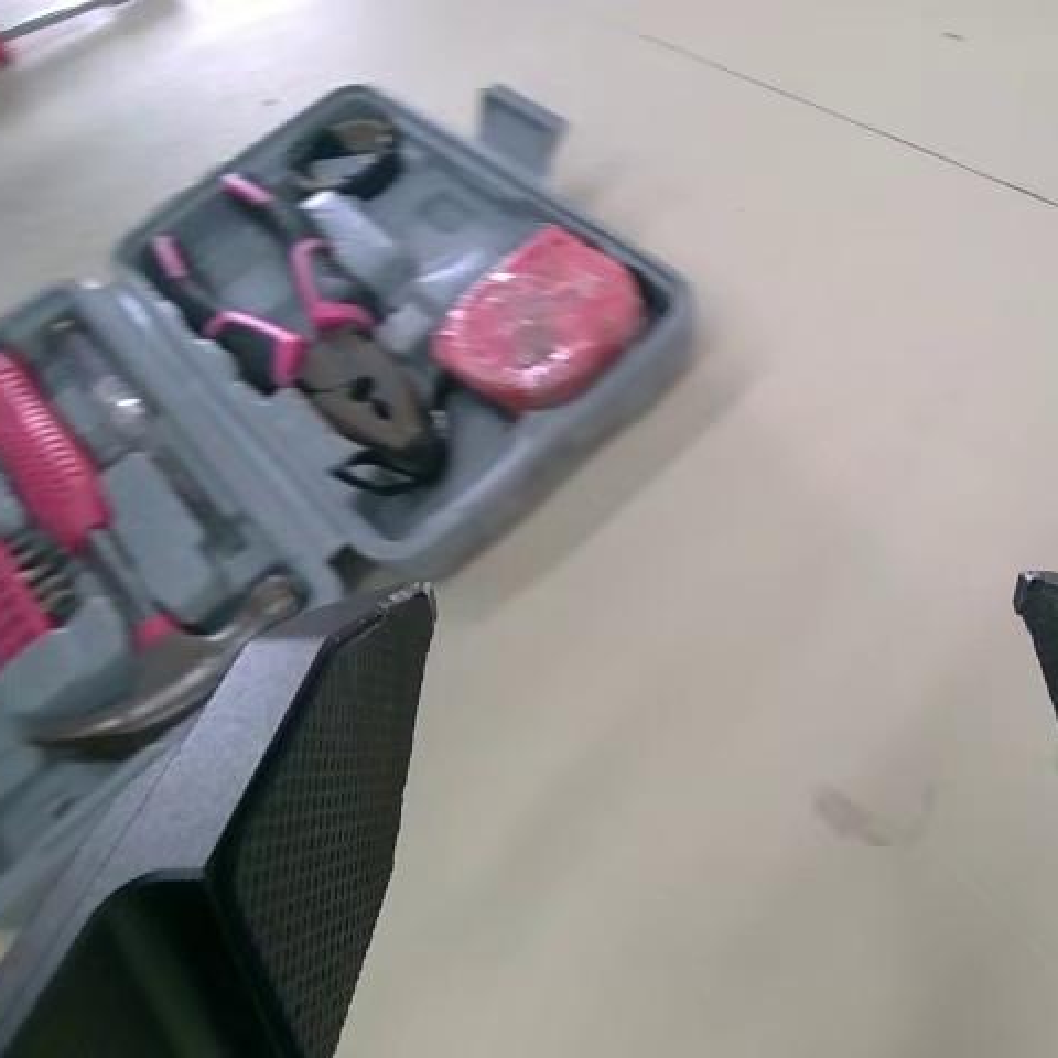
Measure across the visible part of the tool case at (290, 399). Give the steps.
True size ≈ 16.6 cm
Edges: (112, 522), (569, 209)
Size in the image = sqrt((569 - 112)^2 + (522 - 209)^2) = 554 px
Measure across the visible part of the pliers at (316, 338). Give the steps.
True size ≈ 4.5 cm
Edges: (260, 389), (367, 293)
Size in the image = sqrt((367 - 260)^2 + (389 - 293)^2) = 144 px
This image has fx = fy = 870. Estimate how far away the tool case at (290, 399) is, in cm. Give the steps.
Distance from the camera = focal length * true size / size in the image = 870 * 16.6 / 554 = 26.1 cm
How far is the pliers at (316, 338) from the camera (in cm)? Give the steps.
Distance from the camera = focal length * true size / size in the image = 870 * 4.5 / 144 = 27.2 cm
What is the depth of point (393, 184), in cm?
31.5
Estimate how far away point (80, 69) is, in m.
0.420
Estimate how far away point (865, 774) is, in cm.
18.9
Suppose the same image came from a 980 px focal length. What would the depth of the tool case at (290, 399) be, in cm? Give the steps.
Distance from the camera = focal length * true size / size in the image = 980 * 16.6 / 554 = 29.4 cm
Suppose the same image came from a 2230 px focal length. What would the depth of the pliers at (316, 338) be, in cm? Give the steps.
Distance from the camera = focal length * true size / size in the image = 2230 * 4.5 / 144 = 69.7 cm
